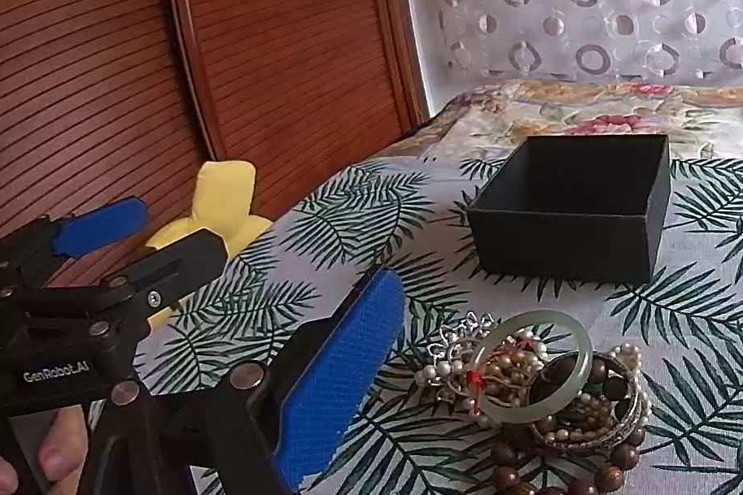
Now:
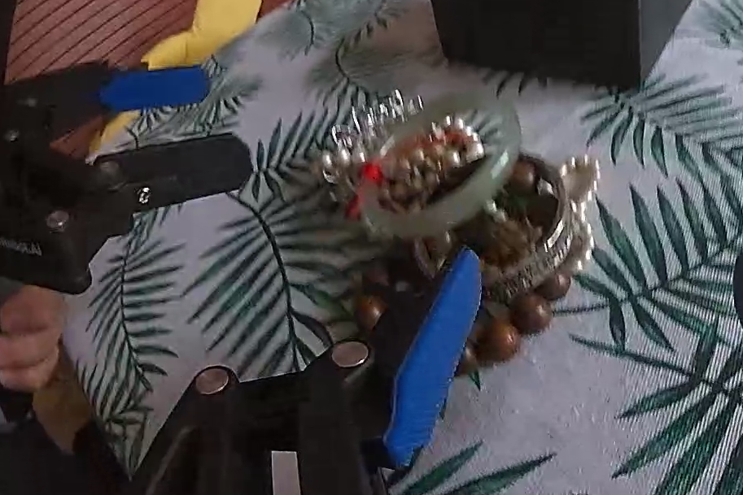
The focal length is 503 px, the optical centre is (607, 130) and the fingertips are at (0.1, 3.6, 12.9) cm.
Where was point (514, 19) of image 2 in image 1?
[545, 241]
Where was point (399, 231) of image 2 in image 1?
[511, 419]
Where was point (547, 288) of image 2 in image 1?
[631, 439]
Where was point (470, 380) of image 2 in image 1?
out of view
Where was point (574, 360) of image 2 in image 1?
[659, 480]
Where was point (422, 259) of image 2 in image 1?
[538, 436]
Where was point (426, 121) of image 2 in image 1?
[504, 334]
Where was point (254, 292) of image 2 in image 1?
[388, 477]
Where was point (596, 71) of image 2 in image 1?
[616, 275]
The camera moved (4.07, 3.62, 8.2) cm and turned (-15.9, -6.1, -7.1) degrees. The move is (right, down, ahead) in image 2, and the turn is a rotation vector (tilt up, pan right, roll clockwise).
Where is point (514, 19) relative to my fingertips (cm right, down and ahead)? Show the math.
Match in image 1: (545, 241)
Lens distortion: small
With the camera's turn undone = (545, 241) rotated by (15.9, 6.1, 7.1) degrees = (595, 95)
Shift in x = 595 - 514 = 81 px
Pixels from centre = 595 - 607 = -12 px
Depth = (focal length * move right - pixels from centre * move ahead) / shift = (503 * 4.07 - (-12) * 8.2) / 81 = (2047.21 - (-98.4)) / 81 = 2145.61 / 81 = 26.5 cm
Right of the camera ≈ -5.0 cm
Down from the camera ≈ -6.0 cm
Offset = (right, down, depth) - fingertips = (-5.0, -6.0, 26.5) - (0.1, 3.6, 12.9) = (-5.1, -9.6, 13.6) cm
If I closed now, would that point be between the fingertips? no
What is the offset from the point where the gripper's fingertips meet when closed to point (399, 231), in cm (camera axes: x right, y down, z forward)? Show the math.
Match in image 1: (511, 419)
Lens distortion: noticeable, but triangulation still works here
With the camera's turn undone = (511, 419) rotated by (15.9, 6.1, 7.1) degrees = (550, 244)
Shift in x = 550 - 399 = 151 px
Pixels from centre = 550 - 607 = -57 px
Depth = (focal length * move right - pixels from centre * move ahead) / shift = (503 * 4.07 - (-57) * 8.2) / 151 = (2047.21 - (-467.4)) / 151 = 2514.61 / 151 = 16.7 cm
Right of the camera ≈ -7.4 cm
Down from the camera ≈ 3.6 cm
Offset = (right, down, depth) - fingertips = (-7.4, 3.6, 16.7) - (0.1, 3.6, 12.9) = (-7.5, 0.0, 3.8) cm
If I closed now, would that point be between the fingertips? no
